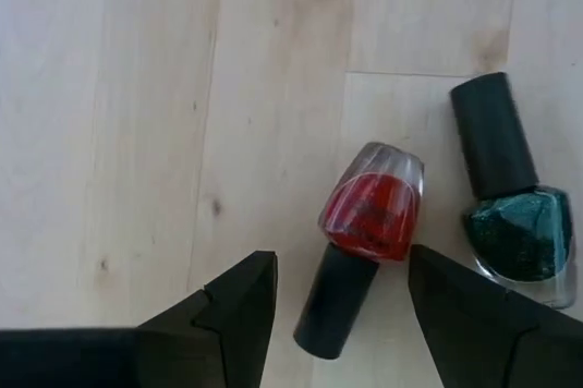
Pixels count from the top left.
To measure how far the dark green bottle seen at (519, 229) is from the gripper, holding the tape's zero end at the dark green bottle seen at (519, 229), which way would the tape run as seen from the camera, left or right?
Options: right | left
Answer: left
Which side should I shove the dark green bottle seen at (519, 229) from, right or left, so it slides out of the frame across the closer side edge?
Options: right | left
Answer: left
